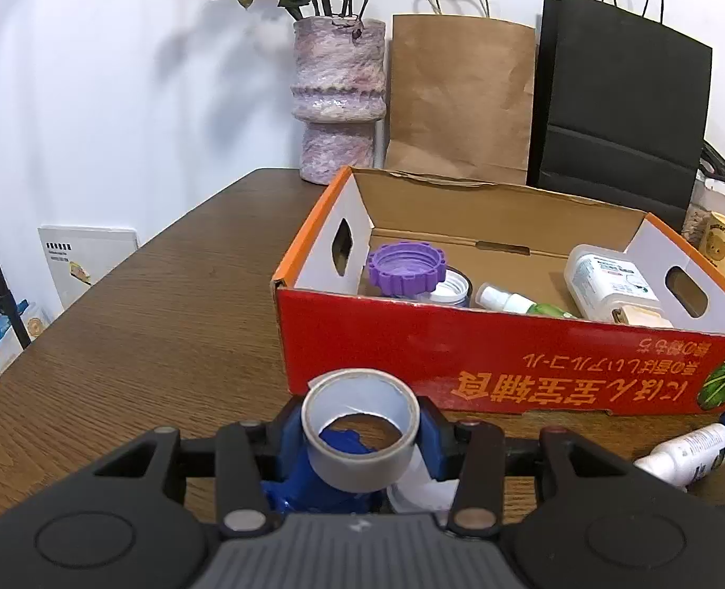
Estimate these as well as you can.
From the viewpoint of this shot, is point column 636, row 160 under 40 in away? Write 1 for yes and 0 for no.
1
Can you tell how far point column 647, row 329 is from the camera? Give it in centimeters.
16.0 cm.
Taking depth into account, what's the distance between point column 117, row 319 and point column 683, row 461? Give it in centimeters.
39.1 cm.
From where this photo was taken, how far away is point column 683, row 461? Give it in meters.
0.139 m.
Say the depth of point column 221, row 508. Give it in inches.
2.4 in.
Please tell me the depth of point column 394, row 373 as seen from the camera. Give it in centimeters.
19.4 cm.
